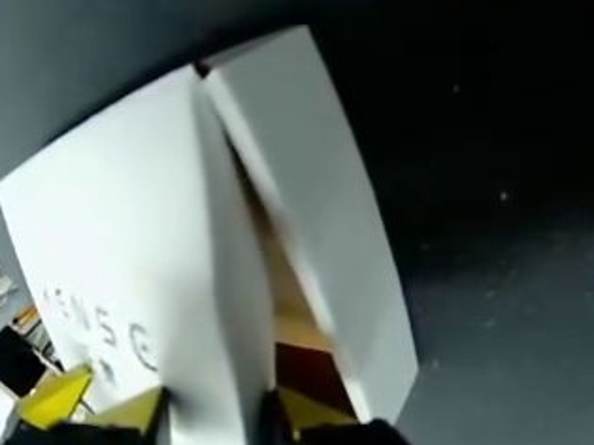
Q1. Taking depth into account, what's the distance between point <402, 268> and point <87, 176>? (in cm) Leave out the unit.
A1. 10.8

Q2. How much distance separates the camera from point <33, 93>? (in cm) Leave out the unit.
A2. 17.1

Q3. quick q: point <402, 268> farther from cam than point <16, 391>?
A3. no

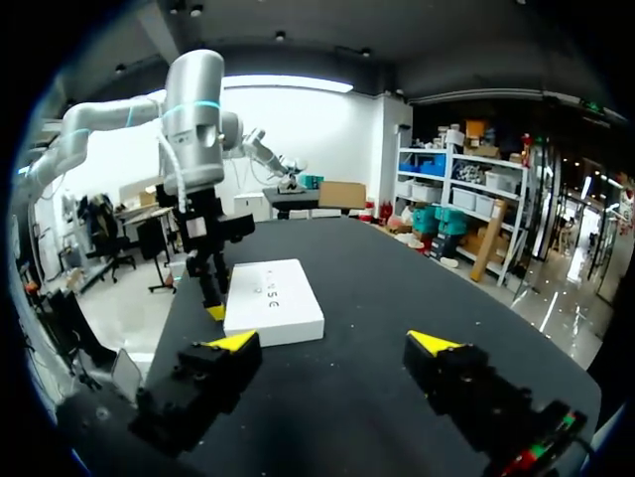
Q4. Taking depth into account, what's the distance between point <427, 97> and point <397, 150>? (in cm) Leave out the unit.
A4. 123.7

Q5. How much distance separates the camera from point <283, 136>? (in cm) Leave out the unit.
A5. 289.2

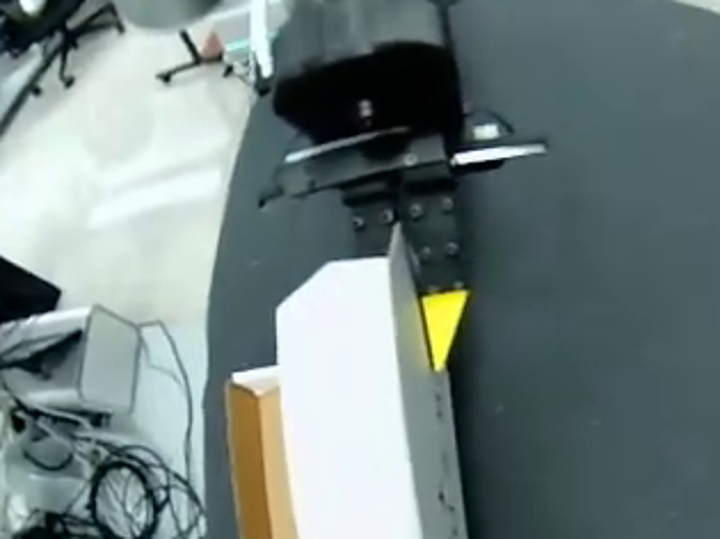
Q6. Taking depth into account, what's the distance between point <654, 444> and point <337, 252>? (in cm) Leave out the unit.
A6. 28.1

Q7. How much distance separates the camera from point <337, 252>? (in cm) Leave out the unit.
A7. 38.3

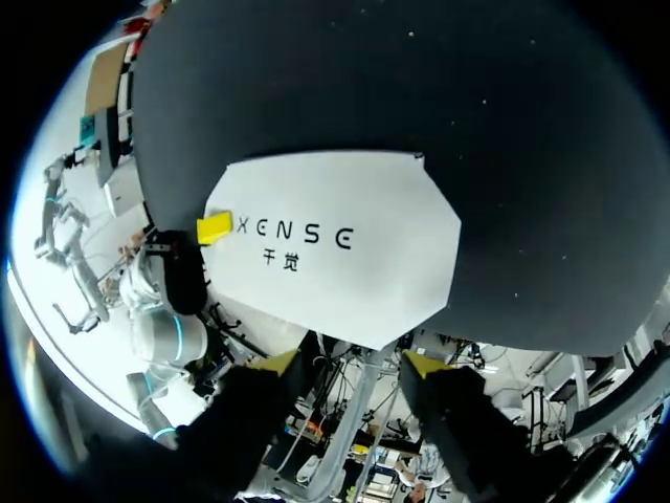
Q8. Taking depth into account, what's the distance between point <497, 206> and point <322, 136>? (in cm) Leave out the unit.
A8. 17.7

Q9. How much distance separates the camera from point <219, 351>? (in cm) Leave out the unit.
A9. 249.1

